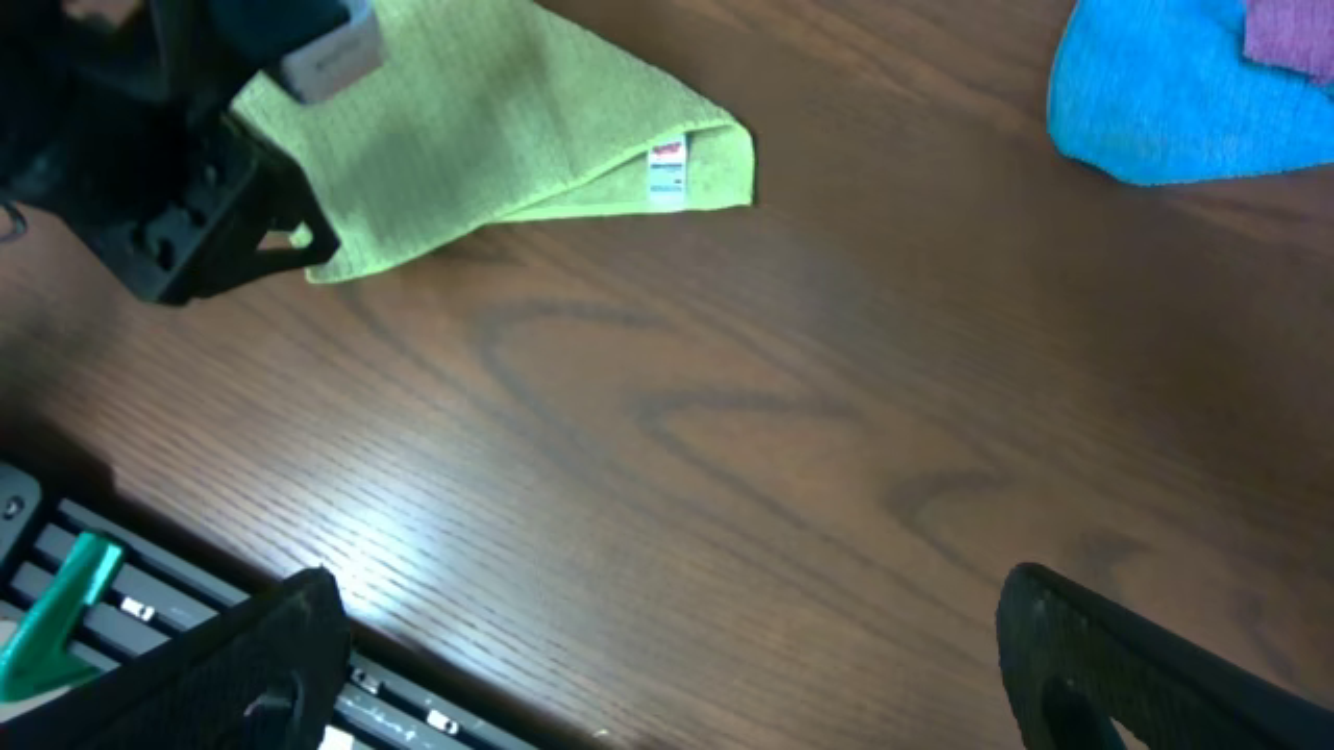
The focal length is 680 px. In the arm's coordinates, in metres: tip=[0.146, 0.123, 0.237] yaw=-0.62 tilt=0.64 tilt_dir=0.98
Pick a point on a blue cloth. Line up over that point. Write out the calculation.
Blue cloth: pixel (1170, 113)
Going straight down, the gripper lands at: (674, 545)
Offset right in the image ~ 0.270 m
Offset up in the image ~ 0.231 m
Image right, in the arm's axes = (cos(yaw), sin(yaw)) = (cos(-0.62), sin(-0.62)) = (0.814, -0.581)
Image up, in the arm's axes = (-sin(yaw), cos(yaw)) = (0.581, 0.814)
Move = offset right * image right + offset up * image up = 0.270 * (0.814, -0.581) + 0.231 * (0.581, 0.814) = (0.354, 0.031) m
Goal = tip + move = (0.146, 0.123) + (0.354, 0.031) = (0.500, 0.154) m
Length of the move = sqrt(0.354**2 + 0.031**2) = 0.355 m
Lined up before the move (within 0.02 m)? 0.355 >= 0.02, so no
